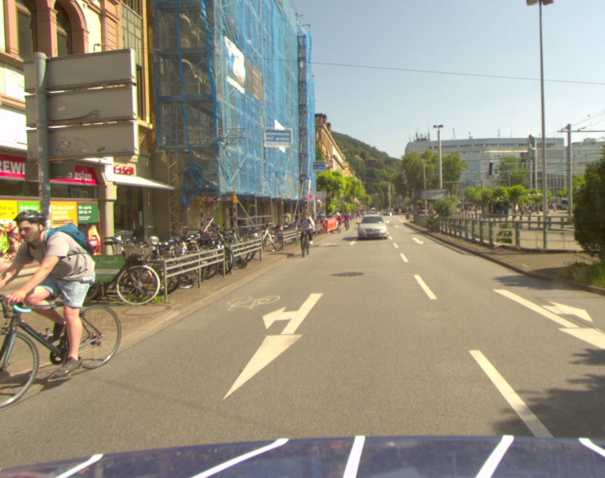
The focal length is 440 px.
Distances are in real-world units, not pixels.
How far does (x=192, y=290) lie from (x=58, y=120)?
4.32 m

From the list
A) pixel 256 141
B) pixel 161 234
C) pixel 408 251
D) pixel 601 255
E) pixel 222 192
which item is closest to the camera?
pixel 601 255

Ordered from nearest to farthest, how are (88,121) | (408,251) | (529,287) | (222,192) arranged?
(88,121), (529,287), (408,251), (222,192)

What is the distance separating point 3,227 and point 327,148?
6859 cm

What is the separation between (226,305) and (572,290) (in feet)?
22.9

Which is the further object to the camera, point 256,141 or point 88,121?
point 256,141

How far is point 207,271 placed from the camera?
34.2 ft

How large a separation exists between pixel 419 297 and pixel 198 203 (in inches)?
607

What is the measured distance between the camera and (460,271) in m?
11.5

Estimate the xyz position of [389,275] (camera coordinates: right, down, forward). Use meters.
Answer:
(2.33, 0.93, 11.17)

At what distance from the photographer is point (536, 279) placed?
31.8ft

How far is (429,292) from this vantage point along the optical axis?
8.68 metres

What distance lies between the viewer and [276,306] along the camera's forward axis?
8547 millimetres

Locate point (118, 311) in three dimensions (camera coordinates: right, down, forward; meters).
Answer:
(-3.18, 1.27, 8.39)

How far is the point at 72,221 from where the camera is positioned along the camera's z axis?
13391 mm

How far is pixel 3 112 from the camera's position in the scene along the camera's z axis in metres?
10.8

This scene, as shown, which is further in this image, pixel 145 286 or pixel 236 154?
pixel 236 154

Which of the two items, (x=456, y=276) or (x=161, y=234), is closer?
(x=456, y=276)

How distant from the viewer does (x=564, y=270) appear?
32.9ft

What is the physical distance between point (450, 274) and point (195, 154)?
41.1 ft

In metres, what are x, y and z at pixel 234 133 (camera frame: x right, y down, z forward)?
(-2.95, -4.89, 20.65)

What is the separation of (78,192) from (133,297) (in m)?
7.90

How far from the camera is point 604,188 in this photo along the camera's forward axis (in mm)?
8852
